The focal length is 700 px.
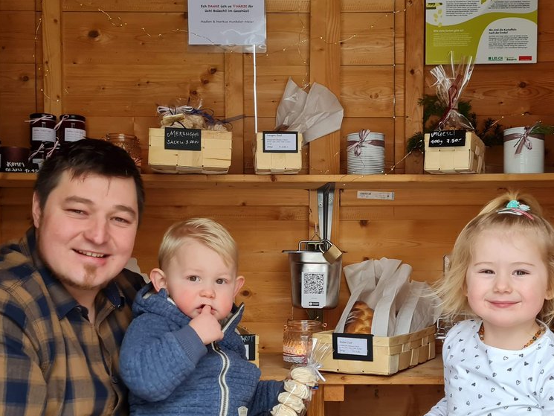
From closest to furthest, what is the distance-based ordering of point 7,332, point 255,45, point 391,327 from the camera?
1. point 7,332
2. point 391,327
3. point 255,45

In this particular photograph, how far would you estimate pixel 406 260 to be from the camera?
2.58 meters

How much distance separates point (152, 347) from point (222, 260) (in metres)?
0.28

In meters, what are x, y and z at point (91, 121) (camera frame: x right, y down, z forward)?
(-0.68, -0.32, 2.61)

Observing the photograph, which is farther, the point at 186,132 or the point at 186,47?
the point at 186,47

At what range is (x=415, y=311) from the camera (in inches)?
90.4

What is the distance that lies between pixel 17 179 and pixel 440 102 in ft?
4.66

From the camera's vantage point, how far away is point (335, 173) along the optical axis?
2.54m

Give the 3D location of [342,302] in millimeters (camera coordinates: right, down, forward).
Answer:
(244, 351, 2574)

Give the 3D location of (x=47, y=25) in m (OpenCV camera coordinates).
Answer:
(-0.83, -0.66, 2.60)

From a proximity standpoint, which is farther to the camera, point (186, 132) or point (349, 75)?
point (349, 75)

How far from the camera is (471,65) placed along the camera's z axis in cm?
248

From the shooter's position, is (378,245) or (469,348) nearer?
(469,348)

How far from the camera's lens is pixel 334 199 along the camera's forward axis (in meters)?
2.57

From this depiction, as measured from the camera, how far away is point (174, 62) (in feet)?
8.56

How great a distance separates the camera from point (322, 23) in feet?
8.46

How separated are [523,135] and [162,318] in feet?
4.45

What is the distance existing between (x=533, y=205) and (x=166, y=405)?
0.99m

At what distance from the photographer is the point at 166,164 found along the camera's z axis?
2.20 metres

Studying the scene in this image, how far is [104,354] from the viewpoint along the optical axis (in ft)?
5.34

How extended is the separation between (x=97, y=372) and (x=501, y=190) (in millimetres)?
1619

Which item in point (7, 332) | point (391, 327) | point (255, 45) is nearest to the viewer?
point (7, 332)

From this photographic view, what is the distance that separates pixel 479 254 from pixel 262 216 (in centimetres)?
119
